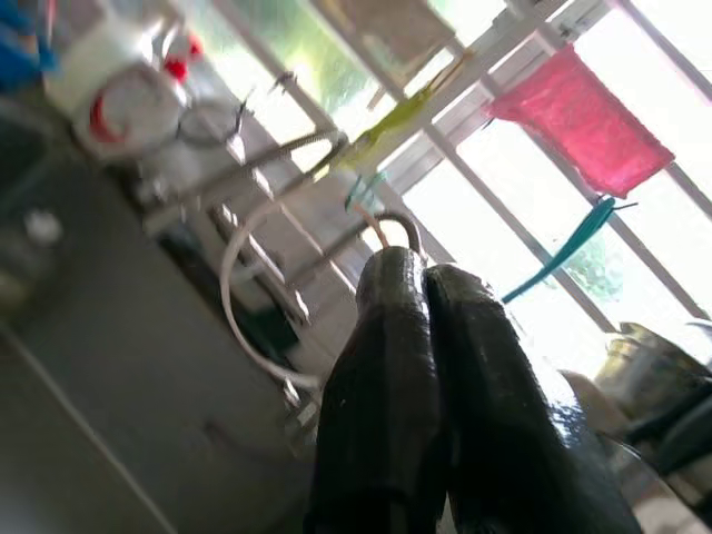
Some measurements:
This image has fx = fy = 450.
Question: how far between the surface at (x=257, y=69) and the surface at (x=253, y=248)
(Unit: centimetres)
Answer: 25.8 cm

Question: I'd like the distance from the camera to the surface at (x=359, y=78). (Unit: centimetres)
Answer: 62.7 cm

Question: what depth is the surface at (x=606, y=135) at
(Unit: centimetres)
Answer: 58.7 cm

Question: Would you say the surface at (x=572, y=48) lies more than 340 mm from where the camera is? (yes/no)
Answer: yes

